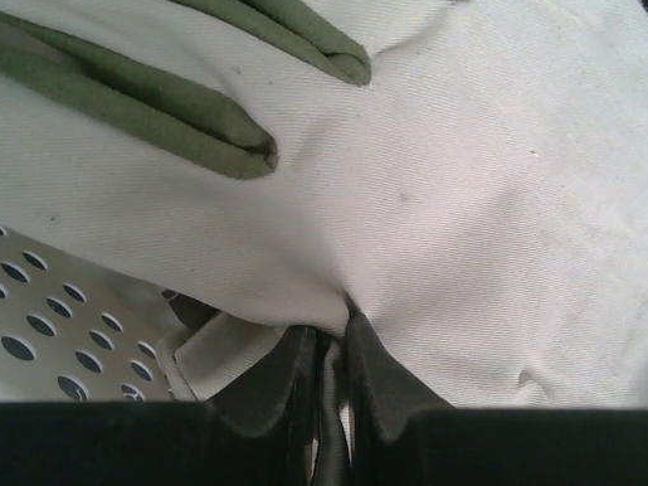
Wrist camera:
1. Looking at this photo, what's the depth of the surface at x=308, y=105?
~11.7 cm
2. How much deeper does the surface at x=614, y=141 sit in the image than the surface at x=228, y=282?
~3.8 cm
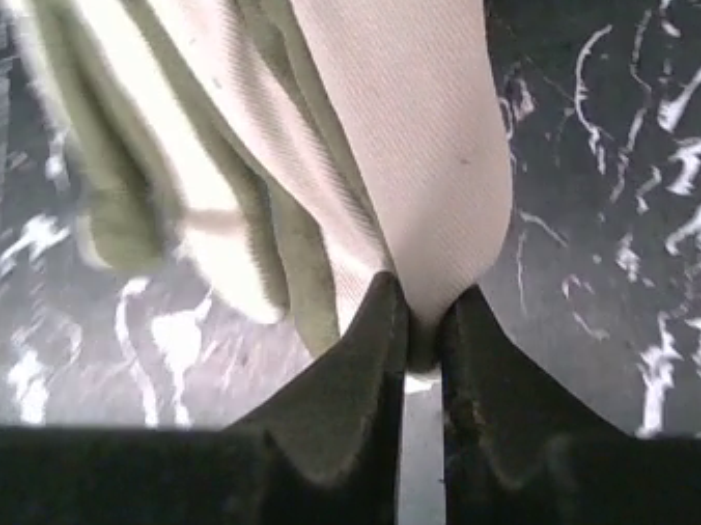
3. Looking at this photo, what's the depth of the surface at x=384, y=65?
~13.3 cm
